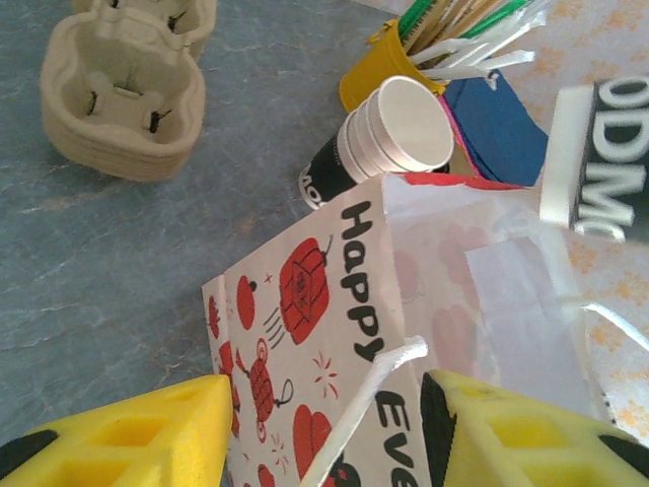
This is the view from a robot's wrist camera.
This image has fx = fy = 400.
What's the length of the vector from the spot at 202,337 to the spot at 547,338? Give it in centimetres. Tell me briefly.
Measured point to point, the spot at 202,337 and the spot at 547,338 are 27.1 centimetres apart.
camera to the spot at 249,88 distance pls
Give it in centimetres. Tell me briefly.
Seen from the camera, the spot at 249,88 lies at a depth of 45.8 centimetres.
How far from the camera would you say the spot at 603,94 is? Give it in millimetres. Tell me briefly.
The spot at 603,94 has a depth from the camera of 162 millimetres.
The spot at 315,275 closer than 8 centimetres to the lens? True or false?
false
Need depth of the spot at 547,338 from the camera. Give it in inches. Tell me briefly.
From where the picture was taken, the spot at 547,338 is about 8.7 inches away.
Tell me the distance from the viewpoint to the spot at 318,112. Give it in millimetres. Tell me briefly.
Along the camera's viewing axis, the spot at 318,112 is 507 millimetres out.
